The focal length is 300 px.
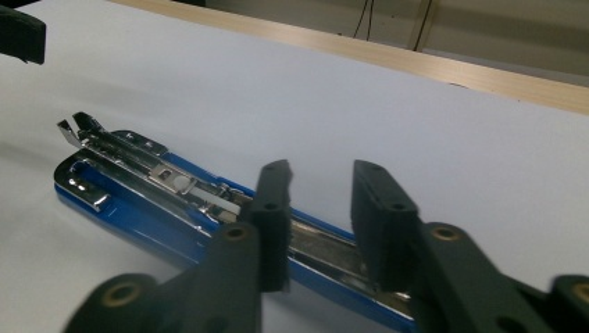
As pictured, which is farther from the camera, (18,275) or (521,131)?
(521,131)

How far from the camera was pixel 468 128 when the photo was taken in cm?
23.1

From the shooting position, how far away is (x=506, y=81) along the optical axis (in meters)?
0.321

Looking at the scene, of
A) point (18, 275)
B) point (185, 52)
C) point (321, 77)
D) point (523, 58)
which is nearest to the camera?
point (18, 275)

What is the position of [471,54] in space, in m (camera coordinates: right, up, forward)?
(0.725, 0.455, 1.224)

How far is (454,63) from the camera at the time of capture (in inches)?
13.80

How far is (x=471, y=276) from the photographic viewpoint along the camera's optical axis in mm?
56

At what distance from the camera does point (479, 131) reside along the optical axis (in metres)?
0.229

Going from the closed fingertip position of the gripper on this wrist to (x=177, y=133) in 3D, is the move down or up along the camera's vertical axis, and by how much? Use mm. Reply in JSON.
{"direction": "up", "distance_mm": 30}

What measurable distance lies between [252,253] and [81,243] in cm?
14.2

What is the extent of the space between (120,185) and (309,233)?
0.344 feet

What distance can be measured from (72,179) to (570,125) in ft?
1.143

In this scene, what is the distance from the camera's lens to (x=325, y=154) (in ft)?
0.686

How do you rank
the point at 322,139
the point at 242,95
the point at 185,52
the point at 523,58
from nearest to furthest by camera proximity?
the point at 322,139 → the point at 242,95 → the point at 185,52 → the point at 523,58

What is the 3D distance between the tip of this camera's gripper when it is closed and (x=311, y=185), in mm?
77

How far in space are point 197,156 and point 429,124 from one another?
0.175 meters

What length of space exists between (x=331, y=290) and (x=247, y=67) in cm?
23.5

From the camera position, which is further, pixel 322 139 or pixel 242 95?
pixel 242 95

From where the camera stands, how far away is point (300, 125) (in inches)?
9.10

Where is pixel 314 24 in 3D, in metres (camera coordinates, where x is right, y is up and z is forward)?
(0.093, 0.640, 1.357)

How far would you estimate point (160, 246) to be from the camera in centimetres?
14.9

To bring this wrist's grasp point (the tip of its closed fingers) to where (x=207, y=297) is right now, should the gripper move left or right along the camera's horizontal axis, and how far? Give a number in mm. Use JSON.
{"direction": "left", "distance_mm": 24}

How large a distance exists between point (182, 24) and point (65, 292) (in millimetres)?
324

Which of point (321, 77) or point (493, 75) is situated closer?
point (321, 77)

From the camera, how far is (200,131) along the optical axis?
22.5 cm

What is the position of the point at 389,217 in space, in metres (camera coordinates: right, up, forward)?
(0.023, -0.012, 0.072)

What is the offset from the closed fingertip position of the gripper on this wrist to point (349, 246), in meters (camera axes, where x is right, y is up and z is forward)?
(0.013, -0.026, 0.008)
